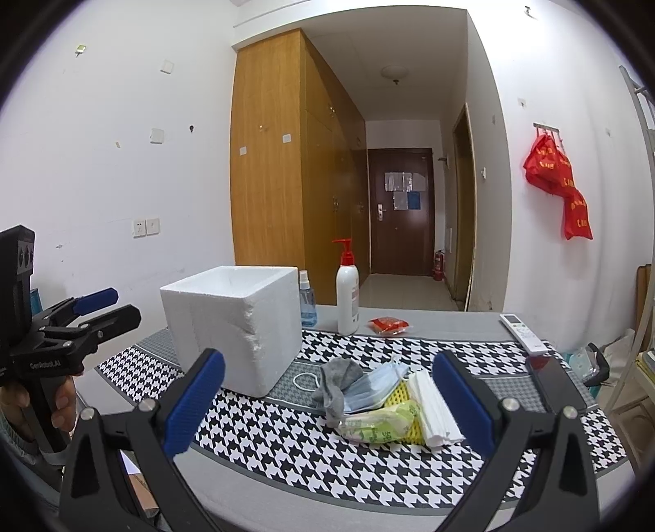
Distance between the green tissue pack near (380, 421) and the remote near (523, 332) please
Use cm. Just the number. -> 40.2
From the camera, how far is the grey sock near (337, 382), in cm? Just the number. -> 29.8
please estimate depth for the green tissue pack near (380, 421)
Use cm. Just the number. -> 23.8
At what distance from the camera does the blue face mask near (377, 388) appear, in cm? Just the number. -> 30.0
How much more distant than the surface at (386, 475) is the remote near (523, 332), in cm? Just the number. -> 21.1
Is the separation between the red packet near (388, 325) and the camera under 34 centimetres? Answer yes or no. -> no
The blue spray bottle near (307, 303) to the surface at (405, 255), how far, in cm? Just the number. -> 355.5
